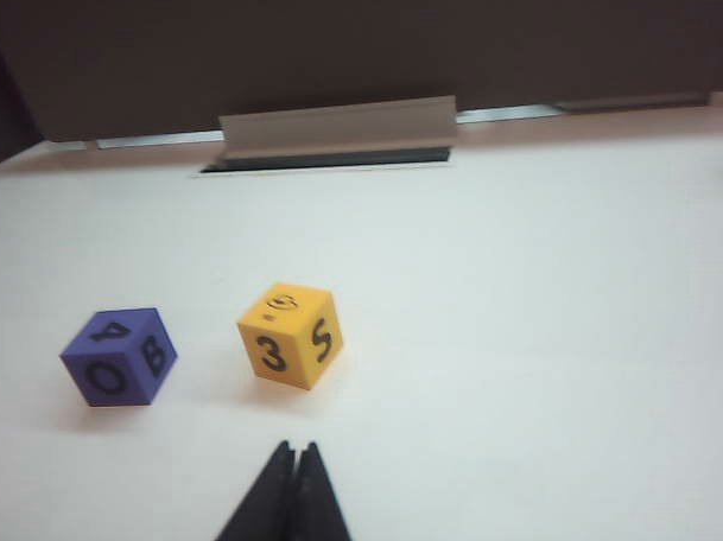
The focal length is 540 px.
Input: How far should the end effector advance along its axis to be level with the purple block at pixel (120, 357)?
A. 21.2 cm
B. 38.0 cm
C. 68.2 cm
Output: A
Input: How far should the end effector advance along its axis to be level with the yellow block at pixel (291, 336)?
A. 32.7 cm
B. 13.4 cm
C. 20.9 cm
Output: C
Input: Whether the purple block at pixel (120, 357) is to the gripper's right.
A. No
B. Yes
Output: A
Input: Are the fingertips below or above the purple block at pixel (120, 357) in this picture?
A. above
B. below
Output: B
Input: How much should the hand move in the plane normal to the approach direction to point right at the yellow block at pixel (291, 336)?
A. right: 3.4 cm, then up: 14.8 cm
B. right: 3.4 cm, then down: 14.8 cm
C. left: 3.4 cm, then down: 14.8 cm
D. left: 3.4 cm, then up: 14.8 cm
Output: C
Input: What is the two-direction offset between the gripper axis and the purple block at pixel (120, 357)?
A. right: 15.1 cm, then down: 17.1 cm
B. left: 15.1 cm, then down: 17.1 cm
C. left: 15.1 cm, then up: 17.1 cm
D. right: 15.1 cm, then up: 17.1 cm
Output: B
